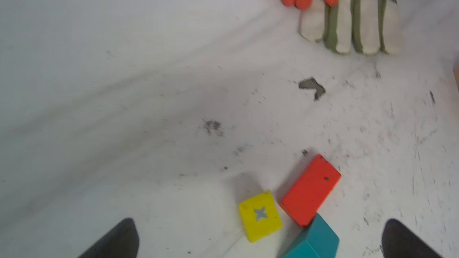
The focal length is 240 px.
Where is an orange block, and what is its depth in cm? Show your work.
Location: (301, 203)
Edges: (291, 217), (331, 165)
Apparent size = √((331 - 291)² + (217 - 165)²) = 66 px
True size ≈ 5.9 cm
Depth = focal length × true size / apparent size = 240 × 5.9 / 66 = 21.5 cm
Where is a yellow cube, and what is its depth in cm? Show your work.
Location: (260, 216)
Edges: (243, 223), (277, 209)
Apparent size = √((277 - 243)² + (223 - 209)²) = 37 px
True size ≈ 3.0 cm
Depth = focal length × true size / apparent size = 240 × 3.0 / 37 = 19.5 cm
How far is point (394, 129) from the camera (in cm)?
28.0
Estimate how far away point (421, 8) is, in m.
0.360
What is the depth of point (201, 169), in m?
0.238
